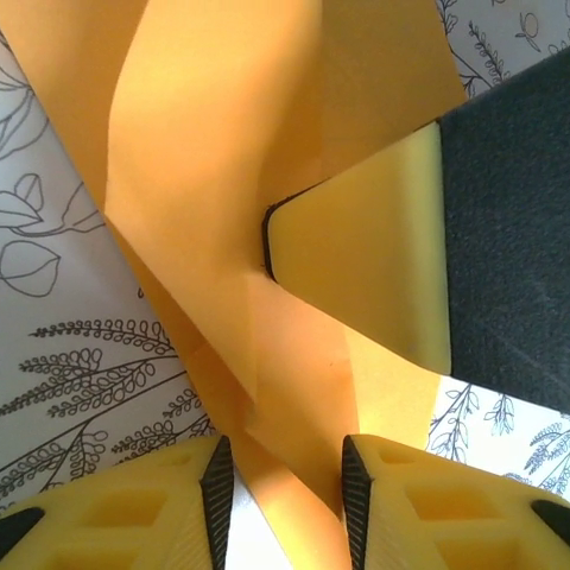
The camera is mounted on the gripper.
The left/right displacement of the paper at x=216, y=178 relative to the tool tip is 0.5 inches to the left.
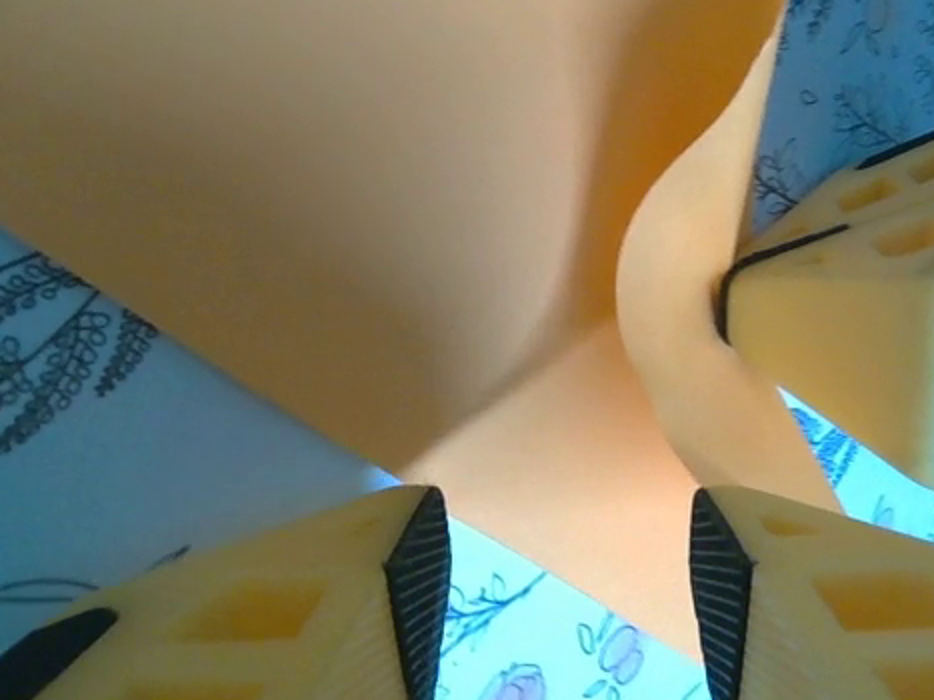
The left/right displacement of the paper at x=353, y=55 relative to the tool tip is 1.0 inches to the left.
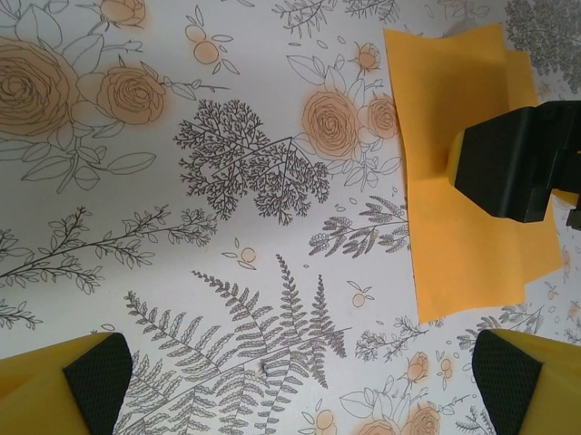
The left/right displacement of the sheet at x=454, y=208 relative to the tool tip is 4.4 inches to the right.
